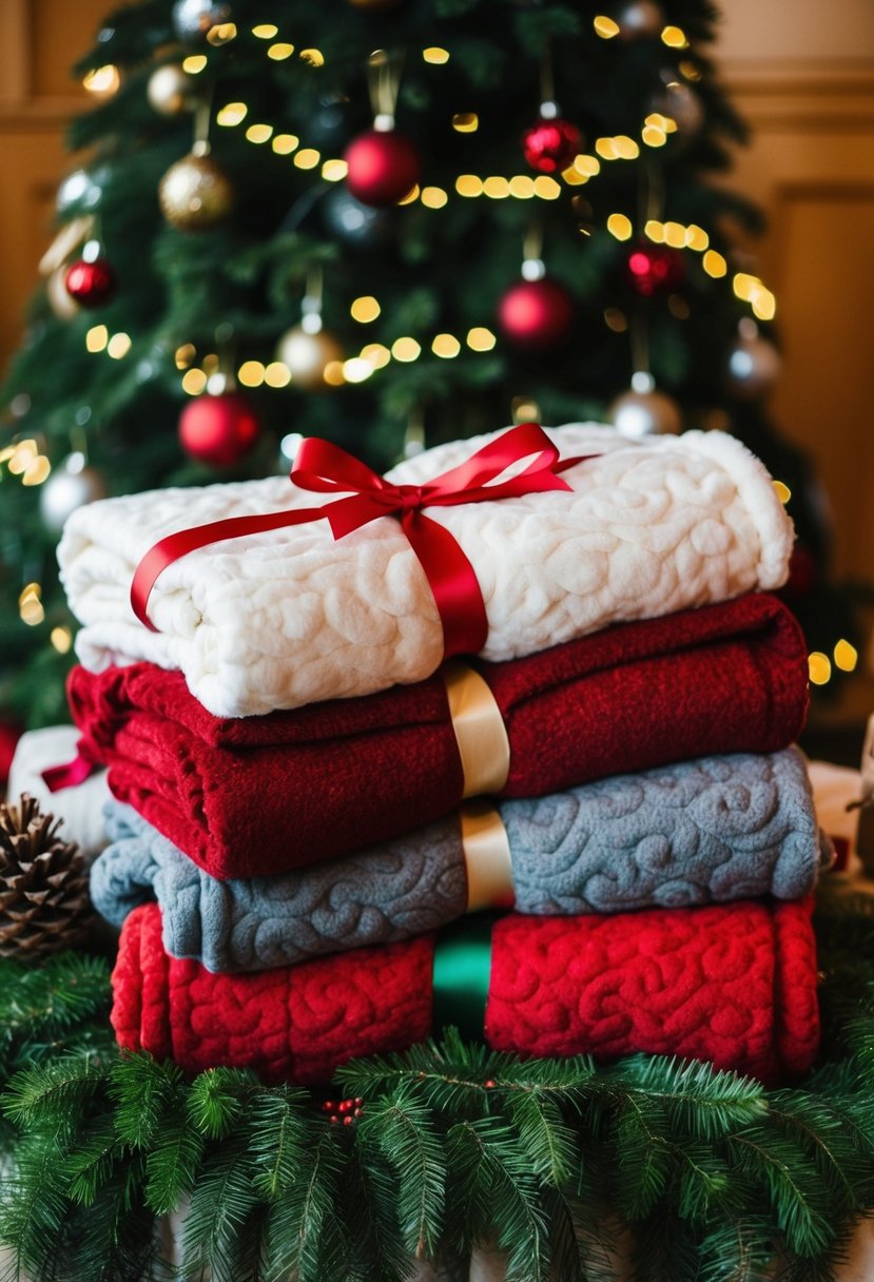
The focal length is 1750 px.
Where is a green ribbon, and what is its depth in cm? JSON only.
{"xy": [463, 974], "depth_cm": 96.9}
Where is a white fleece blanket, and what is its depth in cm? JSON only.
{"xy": [386, 593], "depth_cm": 92.3}
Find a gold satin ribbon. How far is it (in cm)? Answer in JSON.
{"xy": [477, 730], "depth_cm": 95.0}
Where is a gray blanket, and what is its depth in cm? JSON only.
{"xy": [547, 856], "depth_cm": 96.4}
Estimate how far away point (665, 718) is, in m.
0.966
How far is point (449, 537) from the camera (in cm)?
96.6
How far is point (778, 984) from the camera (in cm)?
95.7
